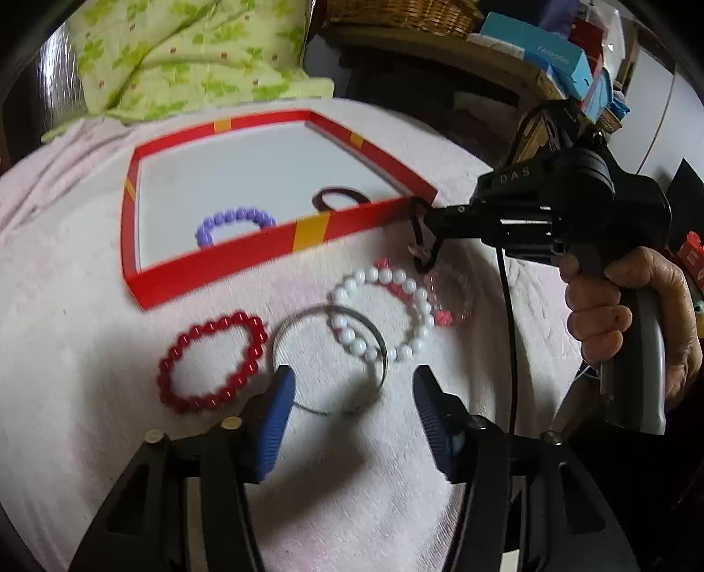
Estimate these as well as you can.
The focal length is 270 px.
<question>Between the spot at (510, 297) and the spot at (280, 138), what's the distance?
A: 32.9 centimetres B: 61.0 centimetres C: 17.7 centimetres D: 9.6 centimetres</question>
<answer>A</answer>
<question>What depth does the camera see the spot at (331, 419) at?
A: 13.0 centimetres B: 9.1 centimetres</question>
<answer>A</answer>
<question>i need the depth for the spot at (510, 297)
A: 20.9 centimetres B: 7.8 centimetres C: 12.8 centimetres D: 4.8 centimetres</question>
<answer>A</answer>
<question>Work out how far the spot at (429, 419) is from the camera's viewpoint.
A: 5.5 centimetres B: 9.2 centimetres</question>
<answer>B</answer>
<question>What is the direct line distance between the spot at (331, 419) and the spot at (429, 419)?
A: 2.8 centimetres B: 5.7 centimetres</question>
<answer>B</answer>
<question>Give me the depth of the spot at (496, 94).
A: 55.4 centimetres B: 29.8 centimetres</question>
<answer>A</answer>
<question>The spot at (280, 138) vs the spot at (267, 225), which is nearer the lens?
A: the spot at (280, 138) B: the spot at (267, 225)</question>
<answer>B</answer>
